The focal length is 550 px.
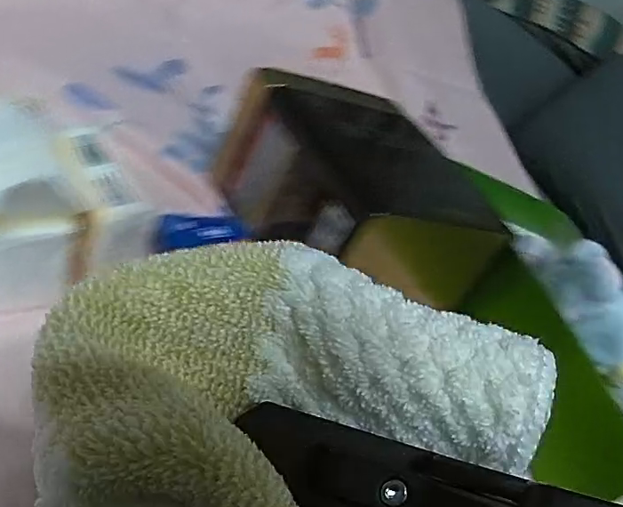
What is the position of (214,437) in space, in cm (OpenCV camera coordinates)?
(-1.5, 2.9, 8.1)

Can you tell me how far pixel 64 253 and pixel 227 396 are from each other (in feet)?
0.47

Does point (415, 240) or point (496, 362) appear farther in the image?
point (415, 240)

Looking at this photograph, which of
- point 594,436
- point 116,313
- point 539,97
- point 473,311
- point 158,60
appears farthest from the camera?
point 539,97

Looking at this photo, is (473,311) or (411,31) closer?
(473,311)

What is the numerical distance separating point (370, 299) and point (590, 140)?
0.91 meters

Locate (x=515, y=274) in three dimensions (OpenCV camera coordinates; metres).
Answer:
(0.130, 0.008, 0.333)

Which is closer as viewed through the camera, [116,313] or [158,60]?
[116,313]

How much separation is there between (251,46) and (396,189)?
40.1cm

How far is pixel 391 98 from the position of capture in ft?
2.16

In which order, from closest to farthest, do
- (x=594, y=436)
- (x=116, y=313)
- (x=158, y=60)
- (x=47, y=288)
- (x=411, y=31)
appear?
(x=116, y=313) → (x=47, y=288) → (x=594, y=436) → (x=158, y=60) → (x=411, y=31)

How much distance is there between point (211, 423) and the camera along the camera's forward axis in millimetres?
84

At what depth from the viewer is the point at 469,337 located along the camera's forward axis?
11.8 cm

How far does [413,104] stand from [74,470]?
26.16 inches

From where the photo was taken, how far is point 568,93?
0.93 m

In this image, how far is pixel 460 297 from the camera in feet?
1.12

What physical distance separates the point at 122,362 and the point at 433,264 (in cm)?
22.8

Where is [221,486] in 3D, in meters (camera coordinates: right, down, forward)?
(-0.013, 0.035, 0.077)

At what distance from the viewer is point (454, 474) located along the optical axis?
0.09 meters

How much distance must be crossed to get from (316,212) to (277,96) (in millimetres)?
83

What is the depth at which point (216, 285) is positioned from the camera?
112 mm

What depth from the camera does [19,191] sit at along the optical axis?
205 mm

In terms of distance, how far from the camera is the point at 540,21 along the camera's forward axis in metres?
1.06
